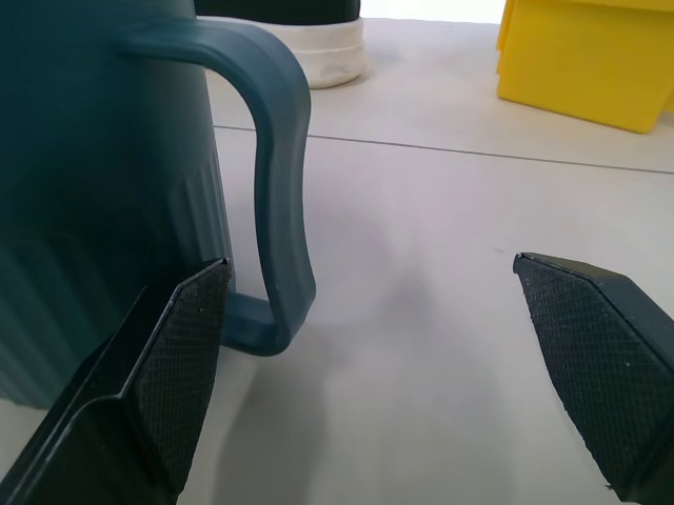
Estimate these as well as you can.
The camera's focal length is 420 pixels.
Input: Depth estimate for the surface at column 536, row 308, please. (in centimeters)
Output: Its depth is about 9.1 centimeters.
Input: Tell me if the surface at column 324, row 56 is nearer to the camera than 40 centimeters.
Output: Yes.
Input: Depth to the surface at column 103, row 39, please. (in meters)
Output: Depth: 0.065 meters.
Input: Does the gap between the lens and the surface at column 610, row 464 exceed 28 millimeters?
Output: Yes.
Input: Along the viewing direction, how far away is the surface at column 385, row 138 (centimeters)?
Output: Estimated at 24.6 centimeters.
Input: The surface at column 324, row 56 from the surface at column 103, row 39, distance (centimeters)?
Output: Approximately 26.5 centimeters.
